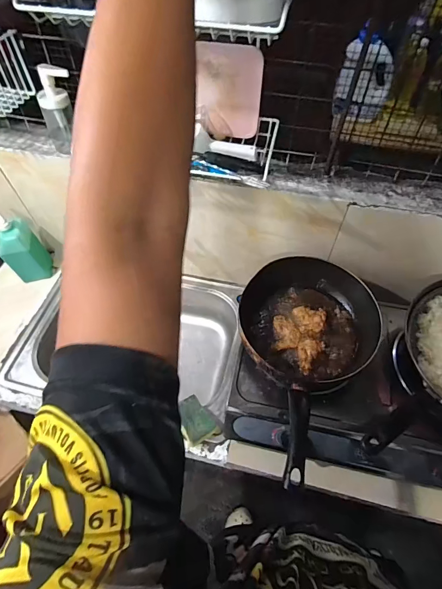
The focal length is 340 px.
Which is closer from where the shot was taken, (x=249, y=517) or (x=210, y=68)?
(x=210, y=68)

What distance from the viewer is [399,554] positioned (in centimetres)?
133.9

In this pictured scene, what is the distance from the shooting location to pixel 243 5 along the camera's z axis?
1.385 feet

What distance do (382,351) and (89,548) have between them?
28.70 inches

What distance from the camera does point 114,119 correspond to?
7.37 inches

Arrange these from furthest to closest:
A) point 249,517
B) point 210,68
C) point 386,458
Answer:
point 249,517
point 386,458
point 210,68

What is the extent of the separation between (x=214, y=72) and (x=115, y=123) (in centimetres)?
52.5

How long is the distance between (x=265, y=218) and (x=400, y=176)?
289 mm

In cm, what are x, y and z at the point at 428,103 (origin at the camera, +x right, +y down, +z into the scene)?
(35.0, -32.2, 58.0)

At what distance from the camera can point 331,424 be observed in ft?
2.182

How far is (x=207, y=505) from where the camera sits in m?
1.432

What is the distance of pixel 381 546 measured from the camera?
4.465 feet

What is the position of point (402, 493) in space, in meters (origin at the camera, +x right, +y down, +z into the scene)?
(0.380, 0.416, 0.721)

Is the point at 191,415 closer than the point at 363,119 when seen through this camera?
No

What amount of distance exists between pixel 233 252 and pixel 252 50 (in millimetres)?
458

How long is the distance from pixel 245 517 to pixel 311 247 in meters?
1.118

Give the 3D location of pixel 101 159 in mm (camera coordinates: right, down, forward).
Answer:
(-65, -73, 187)

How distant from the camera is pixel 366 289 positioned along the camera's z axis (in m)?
0.715

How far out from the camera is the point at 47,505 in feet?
0.503

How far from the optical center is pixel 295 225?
30.86 inches

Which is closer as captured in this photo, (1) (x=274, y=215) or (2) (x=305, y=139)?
(2) (x=305, y=139)

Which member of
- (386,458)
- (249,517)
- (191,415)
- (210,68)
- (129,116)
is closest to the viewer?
(129,116)

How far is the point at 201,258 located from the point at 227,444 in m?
0.477
